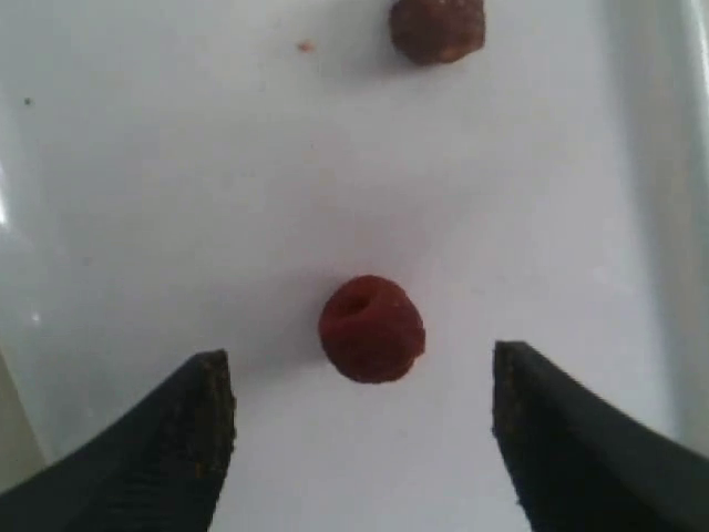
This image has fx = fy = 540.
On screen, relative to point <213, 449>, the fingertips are higher.
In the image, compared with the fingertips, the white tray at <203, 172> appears higher.
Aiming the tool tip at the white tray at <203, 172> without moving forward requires 0.041 meters left and 0.039 meters up.
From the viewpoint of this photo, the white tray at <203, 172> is 0.143 meters away.
